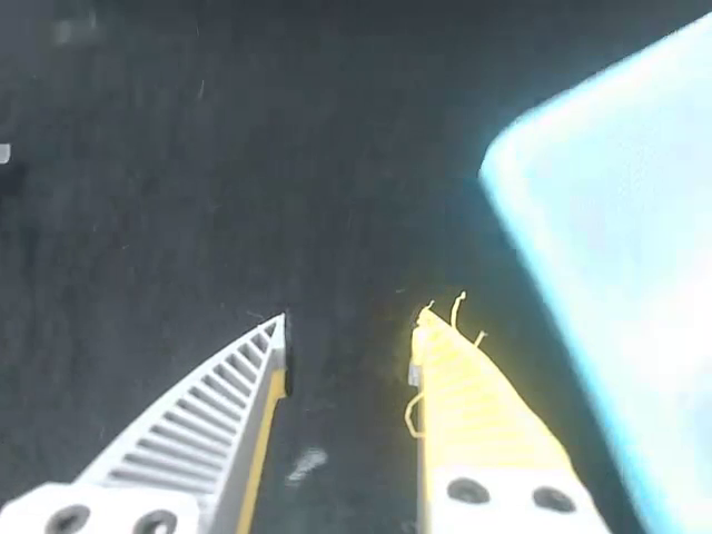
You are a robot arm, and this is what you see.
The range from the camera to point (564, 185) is 9.2 inches.
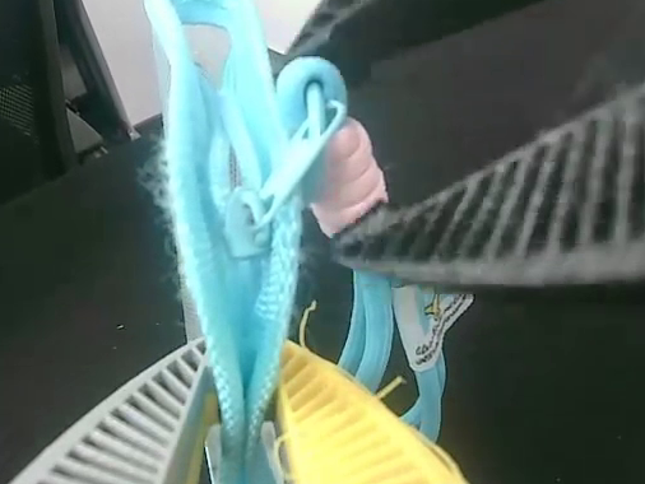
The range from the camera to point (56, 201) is 17.7 inches.
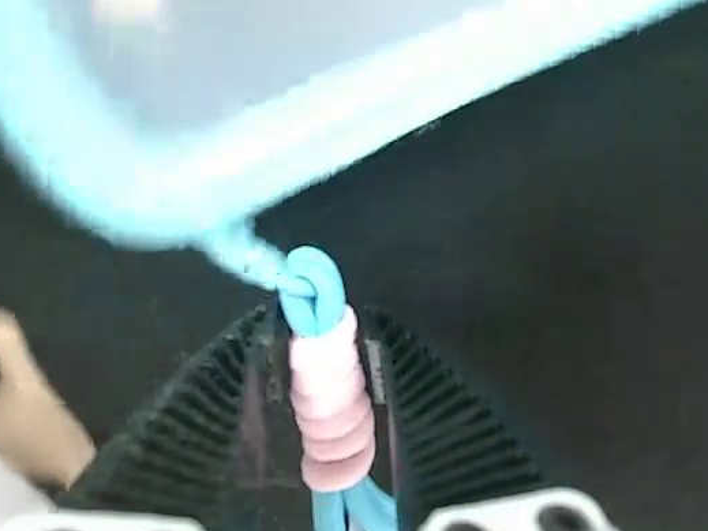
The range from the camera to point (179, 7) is 5.3 inches.
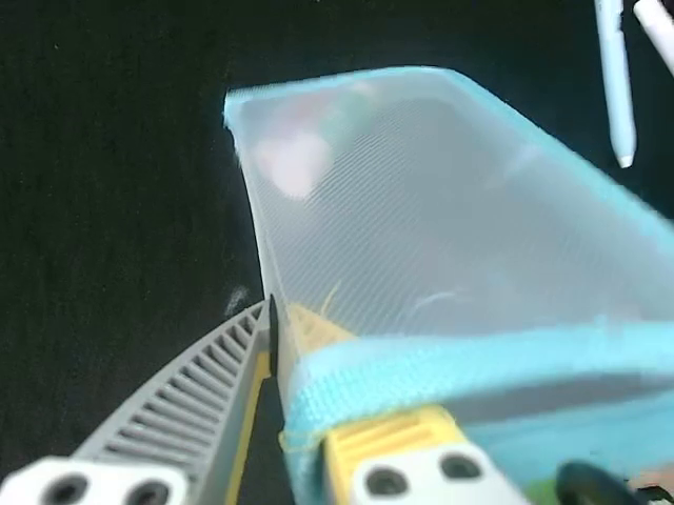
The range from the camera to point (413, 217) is 7.6 inches.
